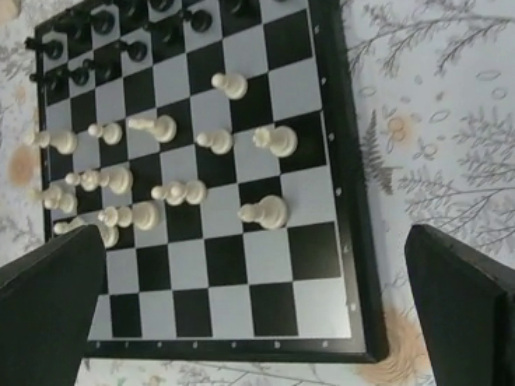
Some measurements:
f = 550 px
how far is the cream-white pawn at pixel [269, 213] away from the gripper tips ~17.4 centimeters
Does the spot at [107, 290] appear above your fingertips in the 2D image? no
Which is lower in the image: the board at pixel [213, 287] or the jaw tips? the board at pixel [213, 287]
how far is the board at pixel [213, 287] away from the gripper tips ~21.1 centimeters
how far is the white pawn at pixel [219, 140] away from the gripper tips ~20.5 centimeters
